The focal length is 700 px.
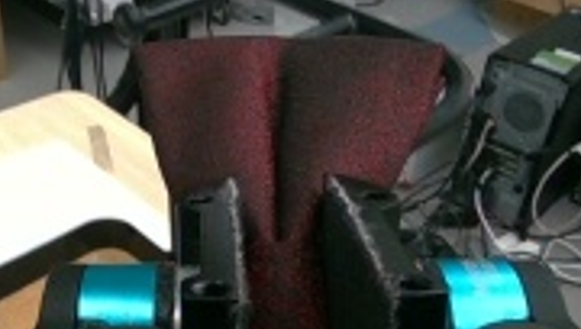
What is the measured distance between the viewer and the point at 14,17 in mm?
2364

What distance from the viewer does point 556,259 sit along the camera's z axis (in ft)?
4.93

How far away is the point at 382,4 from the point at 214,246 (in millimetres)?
2783

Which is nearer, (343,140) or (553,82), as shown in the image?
(343,140)

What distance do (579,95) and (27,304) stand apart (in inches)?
52.09

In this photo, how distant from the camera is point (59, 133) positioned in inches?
21.37

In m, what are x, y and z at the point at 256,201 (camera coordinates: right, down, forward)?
(-0.006, 0.006, 0.111)

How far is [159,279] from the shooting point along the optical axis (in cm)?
8.4

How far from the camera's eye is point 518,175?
151.7 cm

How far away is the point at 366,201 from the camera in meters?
0.10

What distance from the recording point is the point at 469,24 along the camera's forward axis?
2.68 m

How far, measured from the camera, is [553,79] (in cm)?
140.9

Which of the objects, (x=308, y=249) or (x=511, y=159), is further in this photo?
(x=511, y=159)

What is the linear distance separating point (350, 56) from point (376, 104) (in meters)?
0.01

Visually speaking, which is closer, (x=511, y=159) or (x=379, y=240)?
(x=379, y=240)

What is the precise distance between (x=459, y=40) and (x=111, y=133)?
216.7 centimetres

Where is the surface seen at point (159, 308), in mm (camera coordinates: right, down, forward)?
(-15, 17, 80)
